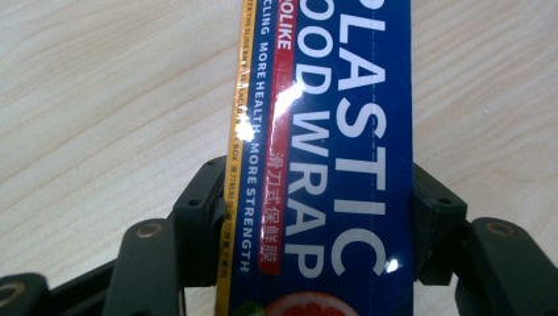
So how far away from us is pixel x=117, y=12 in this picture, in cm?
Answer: 13.8 cm.
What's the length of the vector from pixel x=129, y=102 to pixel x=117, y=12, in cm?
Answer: 4.6 cm.
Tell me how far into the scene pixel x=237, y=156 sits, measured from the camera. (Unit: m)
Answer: 0.080 m.
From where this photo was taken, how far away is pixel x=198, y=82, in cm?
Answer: 13.4 cm.
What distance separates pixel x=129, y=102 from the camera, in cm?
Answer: 13.1 cm.
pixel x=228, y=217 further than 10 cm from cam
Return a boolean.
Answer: False
